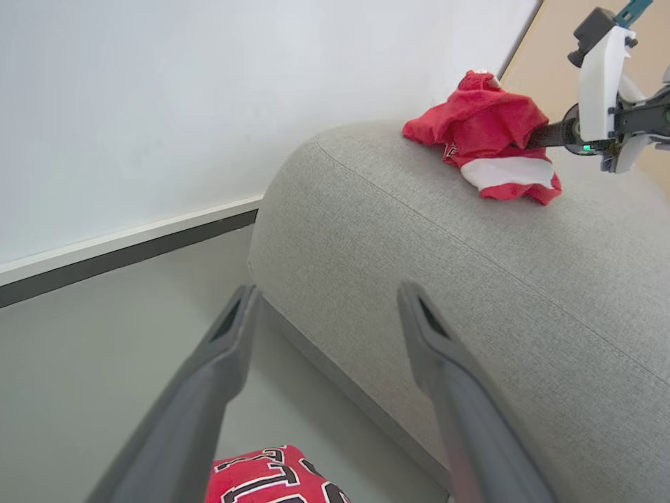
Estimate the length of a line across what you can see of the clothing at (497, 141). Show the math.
Actual size: about 15.0 cm
Opposite edges: (447, 101), (561, 191)
Apparent size = sqrt((561 - 447)^2 + (191 - 101)^2) = 145 px
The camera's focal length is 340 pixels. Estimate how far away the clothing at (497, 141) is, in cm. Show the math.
Distance = focal length * actual size / apparent size = 340 * 15.0 / 145 = 35.2 cm
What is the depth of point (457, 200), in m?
0.348
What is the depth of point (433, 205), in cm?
34.6
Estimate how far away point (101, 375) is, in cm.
44.6
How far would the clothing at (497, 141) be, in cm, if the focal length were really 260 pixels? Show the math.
Distance = focal length * actual size / apparent size = 260 * 15.0 / 145 = 26.9 cm
